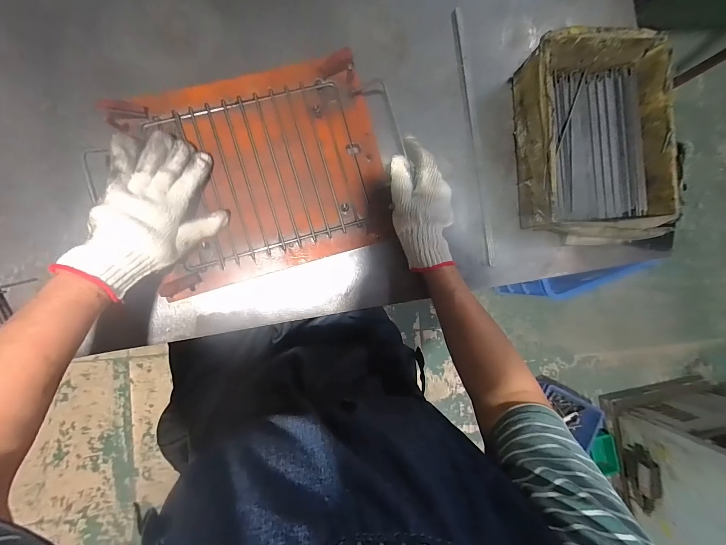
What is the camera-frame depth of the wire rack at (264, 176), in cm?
40.5
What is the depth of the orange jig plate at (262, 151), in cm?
40.7
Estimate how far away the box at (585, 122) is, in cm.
43.1
